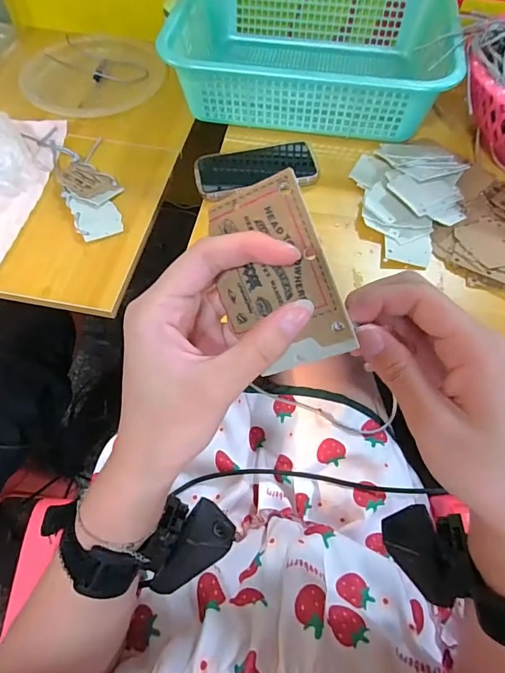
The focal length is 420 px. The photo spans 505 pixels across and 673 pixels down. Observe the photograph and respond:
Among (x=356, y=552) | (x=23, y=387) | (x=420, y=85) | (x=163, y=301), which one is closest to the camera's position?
(x=163, y=301)

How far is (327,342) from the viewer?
7.74 inches

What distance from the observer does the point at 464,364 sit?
18.4 centimetres

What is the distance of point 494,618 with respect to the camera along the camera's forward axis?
9.00 inches

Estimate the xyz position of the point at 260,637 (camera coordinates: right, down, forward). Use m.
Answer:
(0.006, 0.198, 0.275)

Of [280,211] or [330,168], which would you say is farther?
[330,168]

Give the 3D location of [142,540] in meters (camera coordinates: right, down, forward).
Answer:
(-0.063, 0.117, 0.239)

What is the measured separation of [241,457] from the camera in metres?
0.478

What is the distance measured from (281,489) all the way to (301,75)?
1.640ft

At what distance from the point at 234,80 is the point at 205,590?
0.570m

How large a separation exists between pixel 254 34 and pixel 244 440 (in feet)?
2.260

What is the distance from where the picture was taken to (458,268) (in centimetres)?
48.8

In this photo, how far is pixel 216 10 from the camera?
0.703 meters

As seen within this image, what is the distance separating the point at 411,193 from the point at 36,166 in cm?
52.8

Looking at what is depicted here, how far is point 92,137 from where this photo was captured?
653 millimetres

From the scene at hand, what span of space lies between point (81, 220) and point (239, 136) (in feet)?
0.834

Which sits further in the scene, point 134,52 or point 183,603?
point 134,52

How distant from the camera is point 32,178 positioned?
0.600 meters

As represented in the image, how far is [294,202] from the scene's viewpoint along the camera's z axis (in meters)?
0.179

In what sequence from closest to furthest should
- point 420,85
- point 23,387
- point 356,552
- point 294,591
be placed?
point 294,591
point 356,552
point 420,85
point 23,387

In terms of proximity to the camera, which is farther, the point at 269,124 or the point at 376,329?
the point at 269,124

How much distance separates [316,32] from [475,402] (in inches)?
30.43

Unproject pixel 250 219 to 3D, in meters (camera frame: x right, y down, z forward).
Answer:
(-0.001, -0.053, 0.187)
